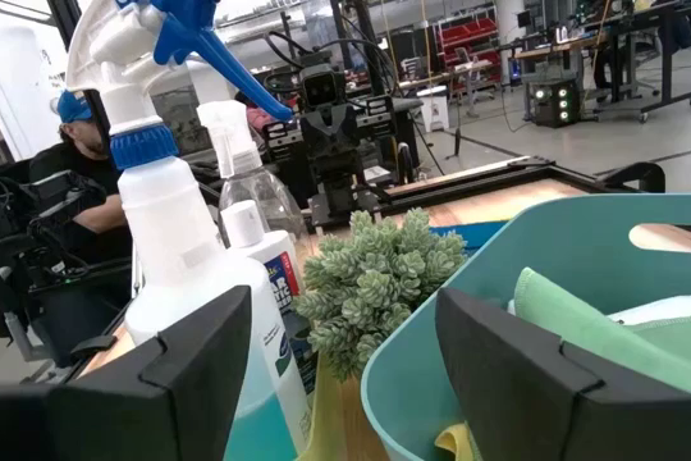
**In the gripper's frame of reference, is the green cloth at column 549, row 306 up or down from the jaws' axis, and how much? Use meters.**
Move the gripper 0.064 m down.

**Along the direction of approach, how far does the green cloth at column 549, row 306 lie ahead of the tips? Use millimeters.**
Something like 107 mm.

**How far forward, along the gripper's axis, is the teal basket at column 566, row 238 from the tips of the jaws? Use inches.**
Approx. 8.1 in.

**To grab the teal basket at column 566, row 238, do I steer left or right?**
Looks like right.

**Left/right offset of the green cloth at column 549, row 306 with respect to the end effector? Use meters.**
Looks like 0.125 m right.

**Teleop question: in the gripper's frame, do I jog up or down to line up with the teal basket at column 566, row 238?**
Move down.

